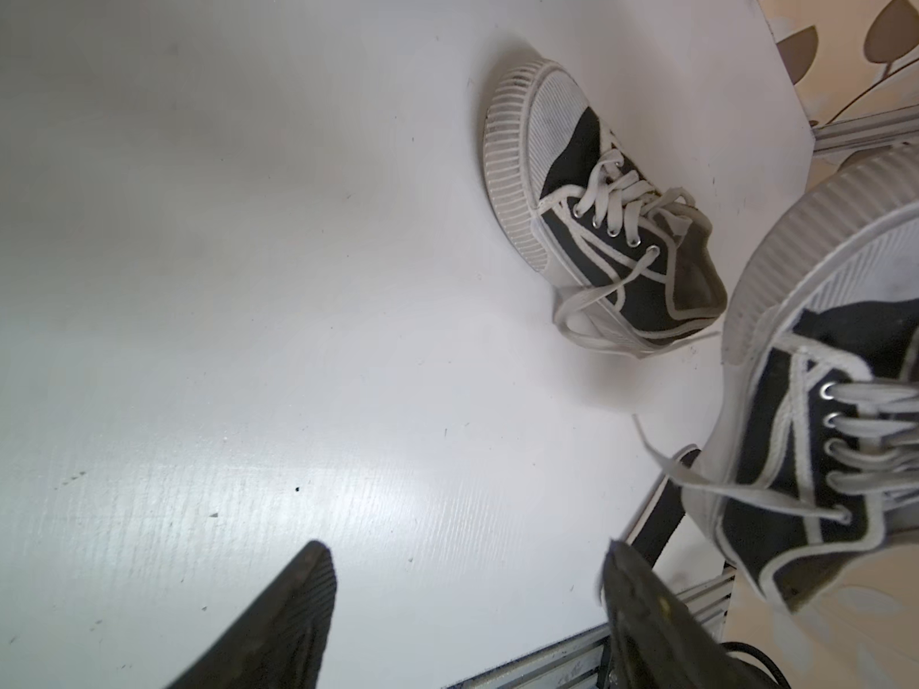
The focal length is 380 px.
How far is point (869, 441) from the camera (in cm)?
18.5
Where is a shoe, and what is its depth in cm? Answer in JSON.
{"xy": [870, 417], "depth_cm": 18.5}
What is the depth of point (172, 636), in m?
0.18
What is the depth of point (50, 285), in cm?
14.2
